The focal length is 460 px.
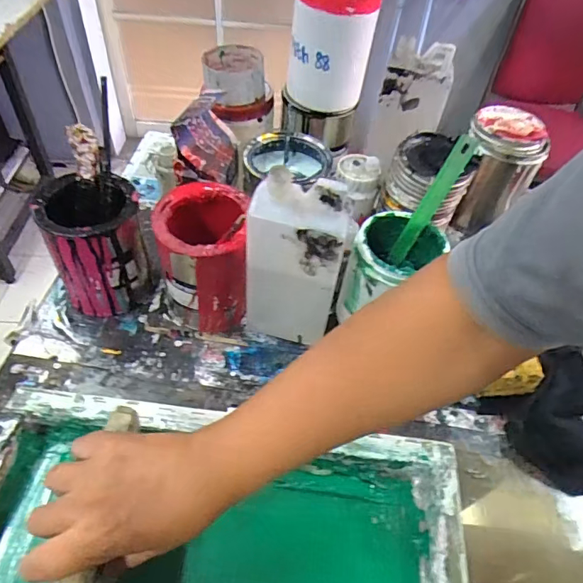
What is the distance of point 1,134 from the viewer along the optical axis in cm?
173.3

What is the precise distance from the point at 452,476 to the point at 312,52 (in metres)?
0.504

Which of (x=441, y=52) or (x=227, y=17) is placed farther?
(x=227, y=17)

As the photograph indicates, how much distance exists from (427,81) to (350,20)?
0.153m

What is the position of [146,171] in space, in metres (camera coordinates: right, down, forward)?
(-0.245, -0.203, 0.782)

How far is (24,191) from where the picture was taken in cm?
190.4

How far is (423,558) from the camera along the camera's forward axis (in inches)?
16.82

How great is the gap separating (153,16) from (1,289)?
122.6 cm

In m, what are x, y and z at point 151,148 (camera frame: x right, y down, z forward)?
(-0.248, -0.253, 0.820)

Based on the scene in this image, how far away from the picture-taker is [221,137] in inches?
23.34

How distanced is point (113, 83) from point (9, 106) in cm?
51.0

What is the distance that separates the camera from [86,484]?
0.321 m

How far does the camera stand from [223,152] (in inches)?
22.68

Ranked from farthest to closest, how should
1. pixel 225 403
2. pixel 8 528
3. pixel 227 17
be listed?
pixel 227 17 → pixel 225 403 → pixel 8 528

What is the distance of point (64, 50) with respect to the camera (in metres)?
1.727

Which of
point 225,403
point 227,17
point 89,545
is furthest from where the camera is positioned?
point 227,17

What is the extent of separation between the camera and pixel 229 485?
1.057ft

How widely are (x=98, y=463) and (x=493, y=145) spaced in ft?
1.995

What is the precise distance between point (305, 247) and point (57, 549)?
297mm

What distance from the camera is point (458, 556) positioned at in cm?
40.6

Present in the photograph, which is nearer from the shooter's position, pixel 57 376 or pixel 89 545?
pixel 89 545

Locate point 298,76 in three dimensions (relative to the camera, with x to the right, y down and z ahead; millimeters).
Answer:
(10, -277, 598)

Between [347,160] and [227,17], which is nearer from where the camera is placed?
[347,160]
